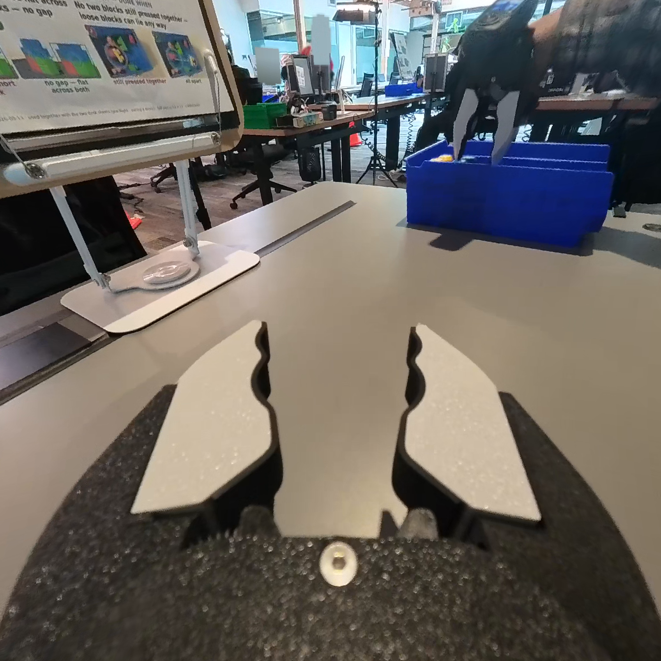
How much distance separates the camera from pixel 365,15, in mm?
Approx. 2513 mm.

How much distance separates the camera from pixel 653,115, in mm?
Approx. 1291 mm.

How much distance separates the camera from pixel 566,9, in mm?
Approx. 383 mm.

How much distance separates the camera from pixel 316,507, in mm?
Approx. 190 mm.

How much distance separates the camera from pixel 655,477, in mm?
Approx. 188 mm.

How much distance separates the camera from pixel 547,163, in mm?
Approx. 569 mm.

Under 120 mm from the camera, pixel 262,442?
Yes.

